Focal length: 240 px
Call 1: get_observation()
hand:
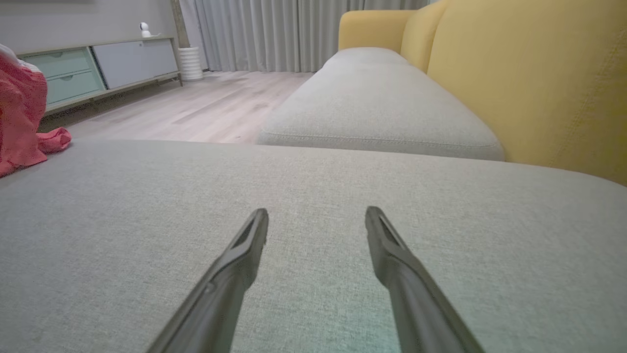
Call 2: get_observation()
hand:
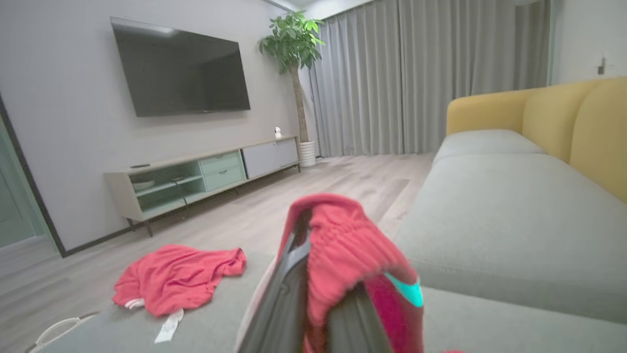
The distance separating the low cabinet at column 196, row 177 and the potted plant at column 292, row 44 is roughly 213 centimetres.
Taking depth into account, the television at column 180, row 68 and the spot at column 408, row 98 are 280 centimetres apart.
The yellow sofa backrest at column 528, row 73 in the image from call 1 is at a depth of 47 centimetres.
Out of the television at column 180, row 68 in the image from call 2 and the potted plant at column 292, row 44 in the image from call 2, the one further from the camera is the potted plant.
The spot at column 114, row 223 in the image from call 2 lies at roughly 181 centimetres from the camera.
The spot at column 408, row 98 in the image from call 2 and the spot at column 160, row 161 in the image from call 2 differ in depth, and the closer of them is the spot at column 160, row 161 in the image from call 2.
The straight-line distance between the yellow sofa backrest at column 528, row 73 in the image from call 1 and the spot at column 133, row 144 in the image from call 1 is 75 centimetres.
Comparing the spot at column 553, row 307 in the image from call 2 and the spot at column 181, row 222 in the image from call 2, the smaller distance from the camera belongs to the spot at column 553, row 307 in the image from call 2.
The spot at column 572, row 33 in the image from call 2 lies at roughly 184 centimetres from the camera.
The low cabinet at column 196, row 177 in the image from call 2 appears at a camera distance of 206 centimetres.
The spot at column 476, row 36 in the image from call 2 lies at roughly 275 centimetres from the camera.
